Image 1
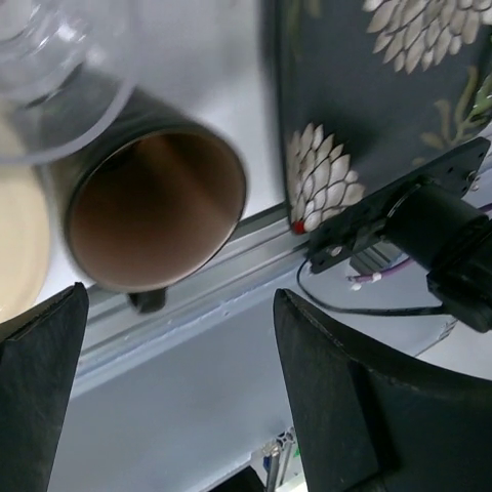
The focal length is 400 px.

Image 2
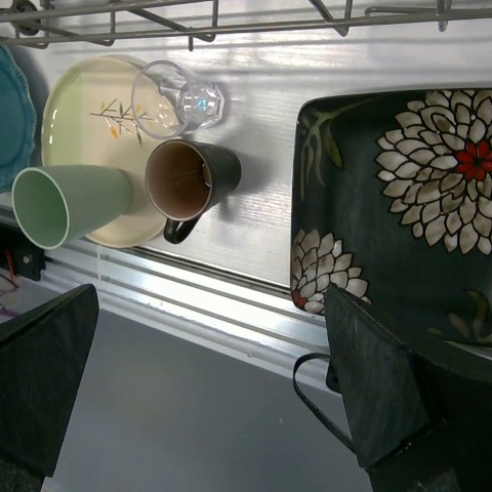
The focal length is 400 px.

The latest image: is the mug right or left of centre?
left
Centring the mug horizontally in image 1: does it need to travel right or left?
right
